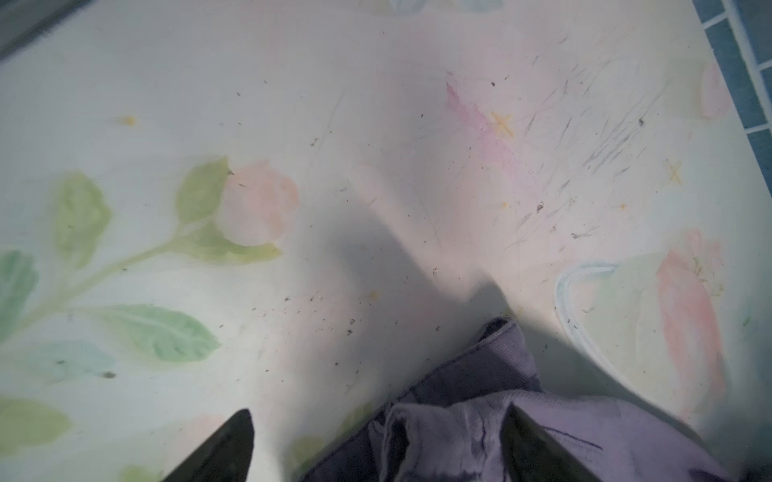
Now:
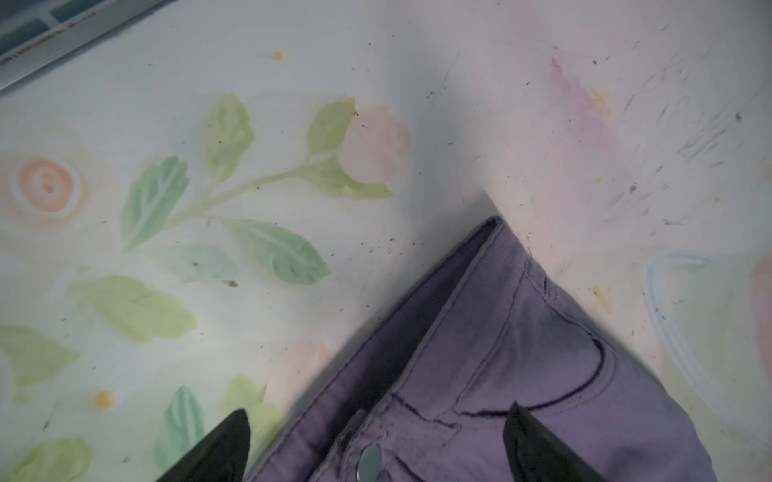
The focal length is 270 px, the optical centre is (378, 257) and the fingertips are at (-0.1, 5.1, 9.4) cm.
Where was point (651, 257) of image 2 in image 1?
[561, 272]
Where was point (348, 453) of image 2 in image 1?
out of view
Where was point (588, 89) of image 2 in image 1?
[487, 113]
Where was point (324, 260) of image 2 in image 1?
[212, 333]
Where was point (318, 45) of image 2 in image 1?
[176, 103]
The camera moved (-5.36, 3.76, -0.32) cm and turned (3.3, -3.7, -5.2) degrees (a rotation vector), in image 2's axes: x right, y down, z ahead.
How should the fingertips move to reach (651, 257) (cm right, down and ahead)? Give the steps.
In image 1: (561, 272)
Lens distortion: small
Corrected for the turn = (561, 272) rotated by (-3.3, 3.7, 5.2) degrees = (586, 307)
Parallax in x = 586 - 651 = -65 px
Pixels from centre = 586 - 378 = 208 px
Depth = (focal length · move right - pixels from centre · move ahead) / parallax = (270 · (-5.36) - 208 · (-0.32)) / (-65) = (-1447.2 - (-66.56)) / (-65) = -1380.64 / (-65) = 21.2 cm
Right of the camera = (x - centre x) · depth / focal length = (651 - 378) · 21.2 / 270 = 21.4 cm
Down from the camera = (y - centre y) · depth / focal length = (257 - 257) · 21.2 / 270 = 0.0 cm
Offset = (right, down, depth) - fingertips = (21.4, 0.0, 21.2) - (-0.1, 5.1, 9.4) = (21.5, -5.1, 11.8) cm
Between the fingers? no
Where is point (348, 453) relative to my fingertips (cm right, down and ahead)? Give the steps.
In image 1: out of view, so can't triangulate
Depth ≈ 15.0 cm
Right of the camera ≈ -1.6 cm
Down from the camera ≈ 10.1 cm
Offset = (right, down, depth) - fingertips = (-1.6, 10.1, 15.0) - (-0.1, 5.1, 9.4) = (-1.5, 5.0, 5.6) cm
Between the fingers? no
